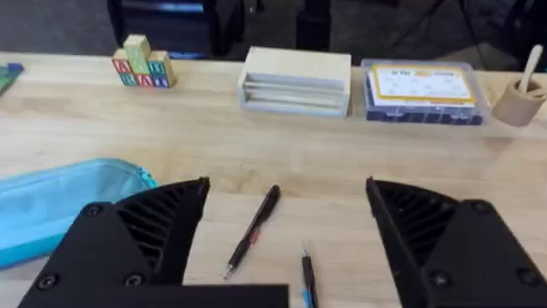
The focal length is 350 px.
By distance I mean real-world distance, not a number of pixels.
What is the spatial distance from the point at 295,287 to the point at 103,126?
0.409m

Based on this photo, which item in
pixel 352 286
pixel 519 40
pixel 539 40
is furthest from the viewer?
pixel 519 40

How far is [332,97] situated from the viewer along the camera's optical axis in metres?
0.591

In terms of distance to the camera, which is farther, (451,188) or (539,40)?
(539,40)

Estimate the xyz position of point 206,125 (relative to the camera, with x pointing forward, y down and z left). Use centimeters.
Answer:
(59.0, -4.7, 11.1)

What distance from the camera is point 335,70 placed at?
1.958 feet

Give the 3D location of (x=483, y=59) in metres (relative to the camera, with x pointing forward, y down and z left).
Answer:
(2.069, -0.569, -1.260)

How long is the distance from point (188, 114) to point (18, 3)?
2962mm

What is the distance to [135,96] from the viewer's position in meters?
0.642

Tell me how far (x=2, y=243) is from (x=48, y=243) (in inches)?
1.80

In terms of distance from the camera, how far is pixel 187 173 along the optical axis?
1.719ft

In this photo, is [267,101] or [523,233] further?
[267,101]

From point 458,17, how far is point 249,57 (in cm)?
249.5

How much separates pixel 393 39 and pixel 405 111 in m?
2.006

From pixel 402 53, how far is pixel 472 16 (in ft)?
2.304

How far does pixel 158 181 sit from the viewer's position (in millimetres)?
516

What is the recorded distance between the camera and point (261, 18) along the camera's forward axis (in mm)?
2573

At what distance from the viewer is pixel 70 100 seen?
64.0 cm

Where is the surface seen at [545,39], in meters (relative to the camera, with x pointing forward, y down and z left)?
(1.991, -0.663, -1.578)

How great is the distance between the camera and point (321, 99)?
0.596 m

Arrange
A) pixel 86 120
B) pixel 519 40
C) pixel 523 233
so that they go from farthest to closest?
pixel 519 40 > pixel 86 120 > pixel 523 233

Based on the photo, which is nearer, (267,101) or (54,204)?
(54,204)

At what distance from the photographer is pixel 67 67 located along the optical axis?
2.313 feet
